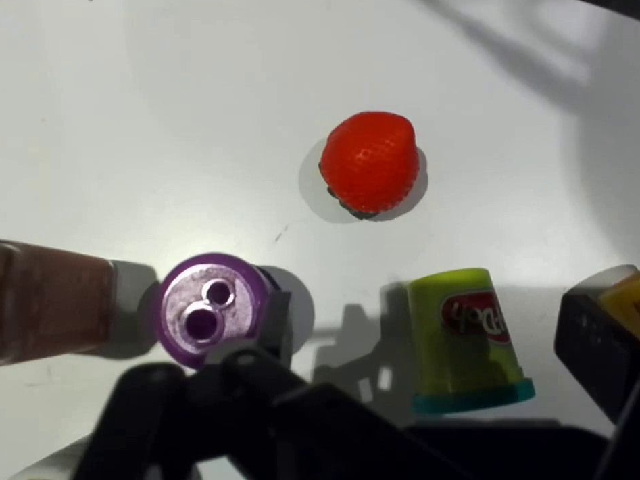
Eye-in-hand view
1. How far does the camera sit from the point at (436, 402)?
7.9 inches
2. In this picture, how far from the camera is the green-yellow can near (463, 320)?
8.0 inches
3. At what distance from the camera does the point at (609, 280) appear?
9.4 inches
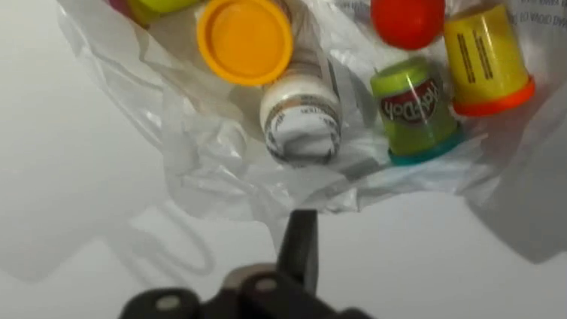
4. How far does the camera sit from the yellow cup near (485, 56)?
12.0 inches
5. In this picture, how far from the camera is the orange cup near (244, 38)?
12.0 inches
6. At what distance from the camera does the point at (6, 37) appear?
14.9 inches
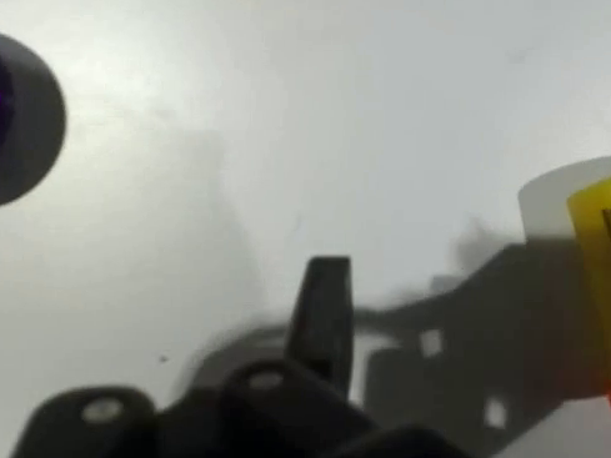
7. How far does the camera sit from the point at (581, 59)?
9.6 inches
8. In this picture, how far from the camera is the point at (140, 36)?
9.8 inches
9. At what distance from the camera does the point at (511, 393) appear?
9.8 inches
